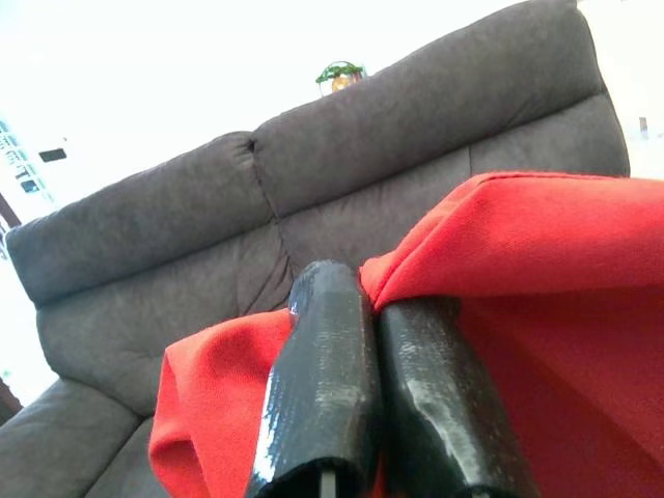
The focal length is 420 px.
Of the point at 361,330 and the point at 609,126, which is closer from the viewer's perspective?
the point at 361,330

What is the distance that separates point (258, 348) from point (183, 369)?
0.062 feet

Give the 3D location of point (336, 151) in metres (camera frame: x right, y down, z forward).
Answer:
(0.005, -0.180, 0.809)

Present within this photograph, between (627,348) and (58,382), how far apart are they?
1.192 meters

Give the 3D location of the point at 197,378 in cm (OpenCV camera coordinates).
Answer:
(-3.2, 3.1, 9.9)

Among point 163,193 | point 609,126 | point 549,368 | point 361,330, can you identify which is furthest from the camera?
point 163,193

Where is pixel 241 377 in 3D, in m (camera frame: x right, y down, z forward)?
(-0.022, 0.031, 0.101)

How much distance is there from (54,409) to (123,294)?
0.892ft

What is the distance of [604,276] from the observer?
69 mm

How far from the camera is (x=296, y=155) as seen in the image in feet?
2.722

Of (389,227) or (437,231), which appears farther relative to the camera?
(389,227)

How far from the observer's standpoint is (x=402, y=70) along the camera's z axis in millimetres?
773

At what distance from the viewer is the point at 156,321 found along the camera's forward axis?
907 millimetres

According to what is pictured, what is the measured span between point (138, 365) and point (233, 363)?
0.933m

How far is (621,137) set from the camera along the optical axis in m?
0.770

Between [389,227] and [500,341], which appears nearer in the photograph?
[500,341]

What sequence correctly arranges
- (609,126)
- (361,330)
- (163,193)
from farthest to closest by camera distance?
(163,193) > (609,126) > (361,330)

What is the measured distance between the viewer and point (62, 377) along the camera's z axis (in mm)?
982

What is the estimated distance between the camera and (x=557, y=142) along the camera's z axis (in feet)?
2.457

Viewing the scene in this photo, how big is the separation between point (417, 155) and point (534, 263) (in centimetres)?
76.6

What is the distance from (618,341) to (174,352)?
0.337 feet

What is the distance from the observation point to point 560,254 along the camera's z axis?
6.7cm

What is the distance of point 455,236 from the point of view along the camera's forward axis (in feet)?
0.223
